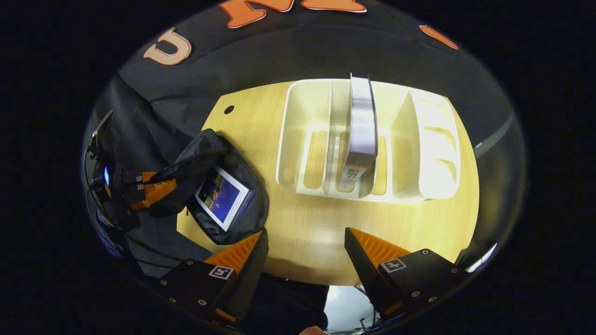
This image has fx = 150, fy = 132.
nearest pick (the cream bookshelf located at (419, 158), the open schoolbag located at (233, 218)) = cream bookshelf
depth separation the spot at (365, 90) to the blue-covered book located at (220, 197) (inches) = 9.5
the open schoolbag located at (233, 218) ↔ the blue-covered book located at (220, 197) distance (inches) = 3.5
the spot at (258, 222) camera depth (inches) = 14.6
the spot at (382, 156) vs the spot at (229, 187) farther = spot at (229, 187)
